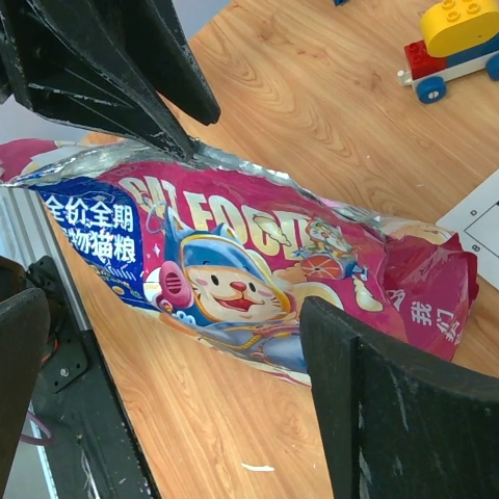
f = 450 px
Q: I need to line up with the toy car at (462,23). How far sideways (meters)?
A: Right by 0.250 m
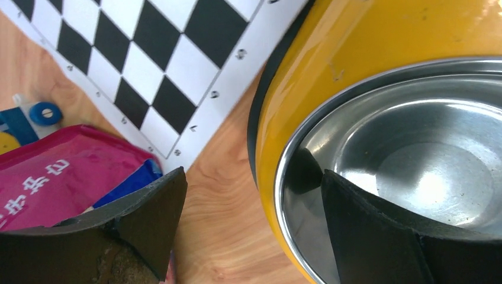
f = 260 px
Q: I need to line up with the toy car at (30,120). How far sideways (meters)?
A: Left by 0.253 m
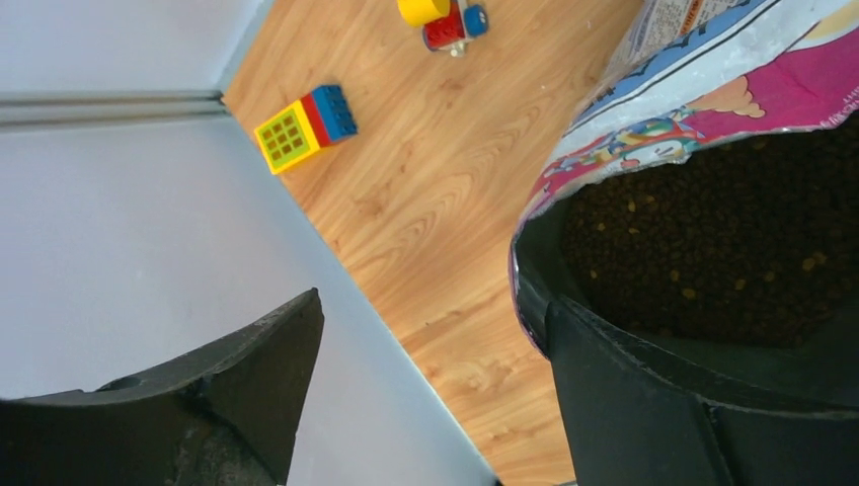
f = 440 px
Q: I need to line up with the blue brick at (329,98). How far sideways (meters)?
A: Left by 0.126 m
